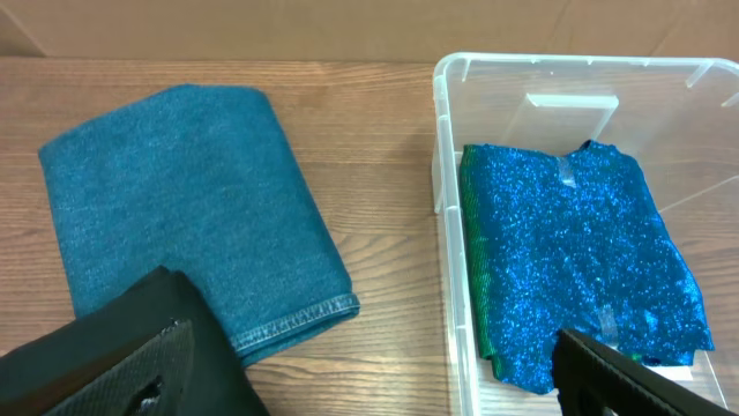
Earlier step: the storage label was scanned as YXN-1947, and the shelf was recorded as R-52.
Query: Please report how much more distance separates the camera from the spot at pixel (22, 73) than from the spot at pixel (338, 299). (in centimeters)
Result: Taking the spot at pixel (338, 299) as the reference, the spot at pixel (22, 73) is farther away by 17.6cm.
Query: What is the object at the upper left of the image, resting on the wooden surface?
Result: It is a folded piece of blue denim fabric.
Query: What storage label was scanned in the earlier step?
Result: The storage label scanned in the earlier step was YXN-1947.
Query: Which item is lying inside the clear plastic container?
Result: The shiny blue fabric item
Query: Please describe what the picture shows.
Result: The picture shows a wooden surface with folded blue denim, a black item at the lower left, and a clear plastic bin holding shiny blue fabric with a green edge, with dark gripper fingers visible at the bottom.
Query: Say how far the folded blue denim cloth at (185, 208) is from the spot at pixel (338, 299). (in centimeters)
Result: The folded blue denim cloth at (185, 208) and the spot at pixel (338, 299) sit about 16.7cm from each other.
